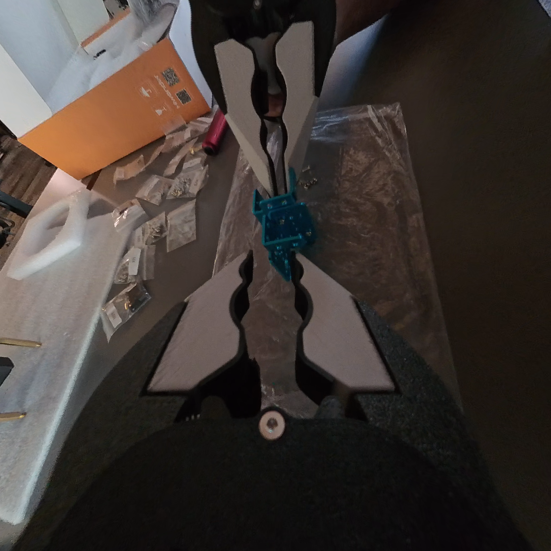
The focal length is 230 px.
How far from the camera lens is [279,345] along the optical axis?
0.548 feet

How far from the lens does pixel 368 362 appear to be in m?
0.070

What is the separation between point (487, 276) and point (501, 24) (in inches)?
10.03

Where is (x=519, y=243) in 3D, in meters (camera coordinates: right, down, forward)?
(0.147, -0.019, 0.139)

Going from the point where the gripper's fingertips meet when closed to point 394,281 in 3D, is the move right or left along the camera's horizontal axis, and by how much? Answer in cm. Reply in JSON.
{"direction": "right", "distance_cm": 8.1}

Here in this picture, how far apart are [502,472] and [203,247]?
0.250m

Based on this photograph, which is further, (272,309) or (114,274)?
(114,274)

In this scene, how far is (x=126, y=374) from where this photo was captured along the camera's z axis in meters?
0.066

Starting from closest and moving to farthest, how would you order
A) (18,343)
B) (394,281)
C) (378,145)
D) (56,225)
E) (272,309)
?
1. (394,281)
2. (272,309)
3. (378,145)
4. (18,343)
5. (56,225)

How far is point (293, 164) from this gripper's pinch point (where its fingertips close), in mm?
64

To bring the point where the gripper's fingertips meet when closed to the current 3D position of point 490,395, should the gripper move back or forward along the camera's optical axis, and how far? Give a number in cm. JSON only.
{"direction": "back", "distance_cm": 3.5}

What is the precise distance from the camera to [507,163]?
16.1 centimetres

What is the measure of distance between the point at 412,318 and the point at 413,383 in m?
0.093

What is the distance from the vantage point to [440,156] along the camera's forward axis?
181 millimetres

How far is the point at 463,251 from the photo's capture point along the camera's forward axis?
5.85 inches

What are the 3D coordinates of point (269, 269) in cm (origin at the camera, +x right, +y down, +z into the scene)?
(-0.5, -0.5, 19.6)

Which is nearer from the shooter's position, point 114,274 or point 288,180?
point 288,180

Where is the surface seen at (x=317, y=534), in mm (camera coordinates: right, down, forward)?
(7, 42, 38)

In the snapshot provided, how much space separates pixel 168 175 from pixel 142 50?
0.255 meters

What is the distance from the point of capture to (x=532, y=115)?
16.8cm

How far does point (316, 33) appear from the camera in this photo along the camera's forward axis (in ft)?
0.468

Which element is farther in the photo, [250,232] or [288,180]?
[250,232]

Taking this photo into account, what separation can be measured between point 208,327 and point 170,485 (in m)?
0.044

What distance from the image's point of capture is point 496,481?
106mm

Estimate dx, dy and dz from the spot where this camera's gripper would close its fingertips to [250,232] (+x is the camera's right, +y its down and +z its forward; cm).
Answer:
(-2.4, -2.7, 6.7)

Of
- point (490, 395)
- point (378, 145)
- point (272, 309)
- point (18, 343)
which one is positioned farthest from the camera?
point (18, 343)

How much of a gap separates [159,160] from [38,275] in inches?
9.23
